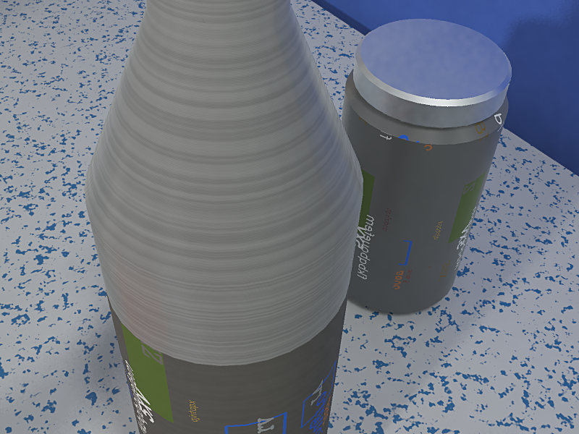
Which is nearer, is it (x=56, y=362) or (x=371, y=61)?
(x=371, y=61)

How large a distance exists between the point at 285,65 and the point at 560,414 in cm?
27.6

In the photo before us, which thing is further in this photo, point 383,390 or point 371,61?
point 383,390

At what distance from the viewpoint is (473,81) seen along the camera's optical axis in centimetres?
30.3

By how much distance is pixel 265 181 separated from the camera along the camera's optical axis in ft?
0.525

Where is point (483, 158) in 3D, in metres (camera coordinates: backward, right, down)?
(-0.321, 0.088, -0.027)

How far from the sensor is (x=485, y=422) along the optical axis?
0.349 meters

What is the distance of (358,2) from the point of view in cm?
63.4

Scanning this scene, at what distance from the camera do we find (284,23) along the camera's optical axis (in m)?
0.154

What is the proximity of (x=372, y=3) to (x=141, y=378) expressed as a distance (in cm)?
48.4

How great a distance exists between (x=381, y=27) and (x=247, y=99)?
0.199 m

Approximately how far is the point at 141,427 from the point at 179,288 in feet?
0.335

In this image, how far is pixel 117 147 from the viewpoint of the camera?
16.7 cm

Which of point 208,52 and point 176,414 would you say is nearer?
point 208,52

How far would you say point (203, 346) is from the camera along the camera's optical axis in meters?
0.186

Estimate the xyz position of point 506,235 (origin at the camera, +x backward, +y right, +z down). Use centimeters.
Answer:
(-44.1, 13.6, 1.2)

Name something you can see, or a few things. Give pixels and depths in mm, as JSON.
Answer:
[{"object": "jar", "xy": [420, 154], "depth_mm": 308}]

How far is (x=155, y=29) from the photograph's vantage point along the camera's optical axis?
151mm
